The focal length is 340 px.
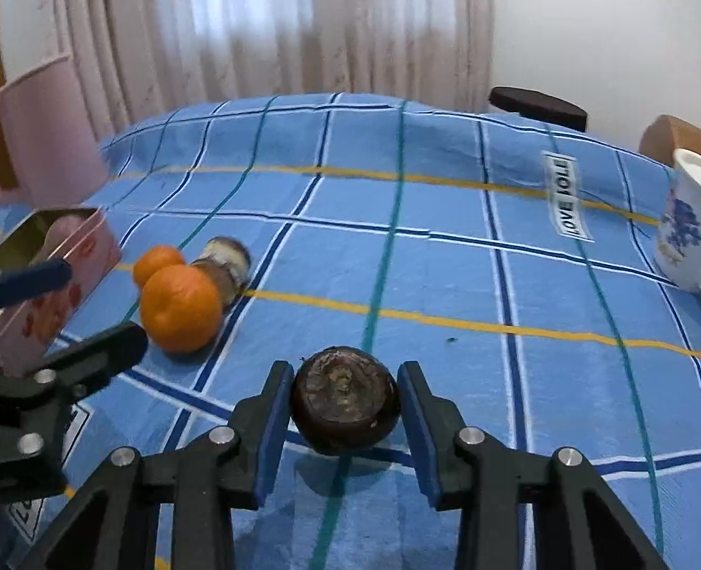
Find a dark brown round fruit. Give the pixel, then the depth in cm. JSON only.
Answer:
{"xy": [345, 408], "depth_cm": 10.5}

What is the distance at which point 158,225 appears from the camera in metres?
0.269

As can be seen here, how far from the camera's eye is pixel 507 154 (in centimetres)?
26.8

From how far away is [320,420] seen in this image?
0.337ft

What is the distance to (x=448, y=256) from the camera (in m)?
0.217

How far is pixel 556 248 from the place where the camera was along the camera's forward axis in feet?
0.727

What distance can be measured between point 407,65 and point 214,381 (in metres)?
1.785

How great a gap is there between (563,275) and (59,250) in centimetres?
35.6

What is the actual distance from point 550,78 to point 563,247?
2.307 meters

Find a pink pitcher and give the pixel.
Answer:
[36, 140]

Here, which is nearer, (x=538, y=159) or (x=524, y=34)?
(x=538, y=159)

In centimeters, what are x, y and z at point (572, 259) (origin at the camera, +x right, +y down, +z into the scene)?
(16.6, -1.9, 21.2)

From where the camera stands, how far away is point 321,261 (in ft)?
0.718

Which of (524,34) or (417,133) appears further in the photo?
(524,34)

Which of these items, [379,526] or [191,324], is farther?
[191,324]

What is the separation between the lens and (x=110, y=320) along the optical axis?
186 millimetres

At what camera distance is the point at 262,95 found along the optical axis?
108.8 centimetres

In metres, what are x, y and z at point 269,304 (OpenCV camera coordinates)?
(-0.047, 0.012, 0.193)

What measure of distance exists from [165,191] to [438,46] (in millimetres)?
1875
